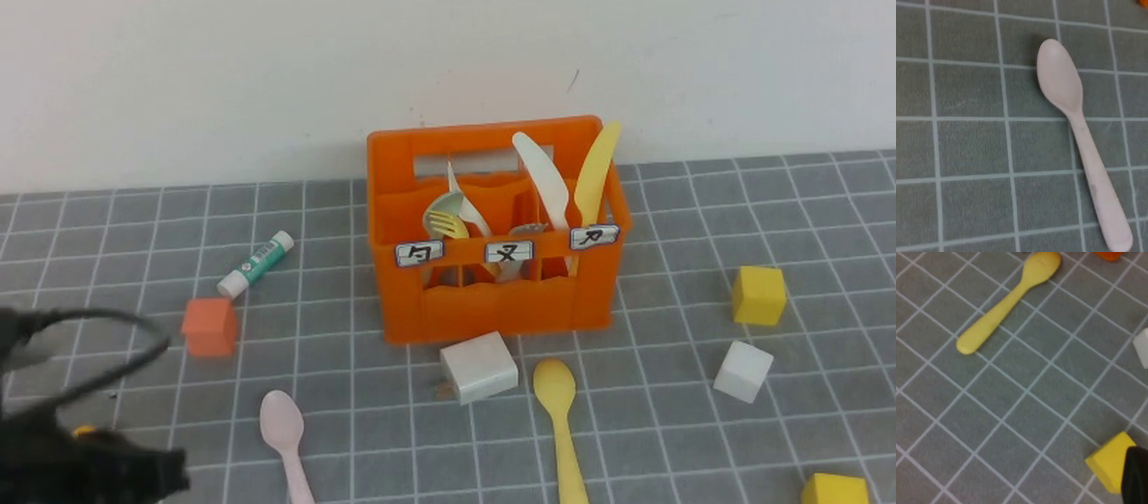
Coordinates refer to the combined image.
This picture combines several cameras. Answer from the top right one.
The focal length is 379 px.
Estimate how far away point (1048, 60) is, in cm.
28.7
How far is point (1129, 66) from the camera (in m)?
0.330
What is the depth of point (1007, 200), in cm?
26.0
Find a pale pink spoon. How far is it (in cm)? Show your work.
Position in the image: (1082, 142)
Opposite edges: (1043, 41), (1127, 251)
Apparent size = sqrt((1127 - 1043)^2 + (251 - 41)^2) = 226 px
True size ≈ 16.9 cm
Distance from the camera = focal length * true size / apparent size = 379 * 16.9 / 226 = 28.3 cm
